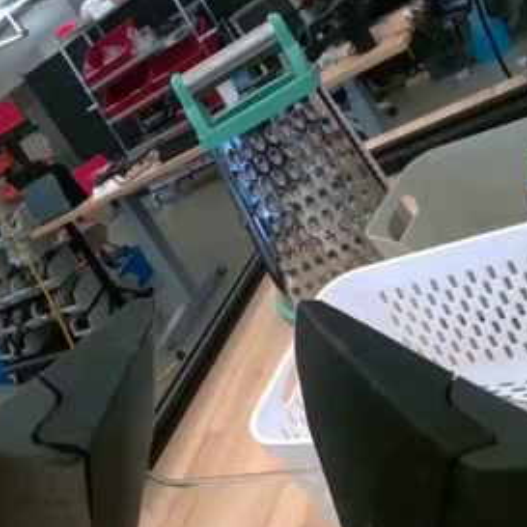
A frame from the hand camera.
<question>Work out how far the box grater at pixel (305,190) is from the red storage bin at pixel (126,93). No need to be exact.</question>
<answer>446 cm</answer>
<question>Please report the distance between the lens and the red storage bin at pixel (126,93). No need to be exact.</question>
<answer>486 cm</answer>
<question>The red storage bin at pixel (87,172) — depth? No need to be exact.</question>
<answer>296 cm</answer>
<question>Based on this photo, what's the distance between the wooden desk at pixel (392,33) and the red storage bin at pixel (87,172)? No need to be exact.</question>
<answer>149 cm</answer>
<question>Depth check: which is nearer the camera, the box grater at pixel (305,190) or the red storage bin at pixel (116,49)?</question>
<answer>the box grater</answer>
